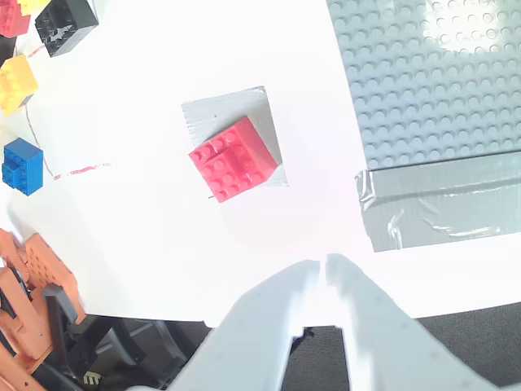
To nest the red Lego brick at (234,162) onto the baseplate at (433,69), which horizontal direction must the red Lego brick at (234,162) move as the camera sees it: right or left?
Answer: right
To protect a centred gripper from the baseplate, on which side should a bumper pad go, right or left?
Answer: right
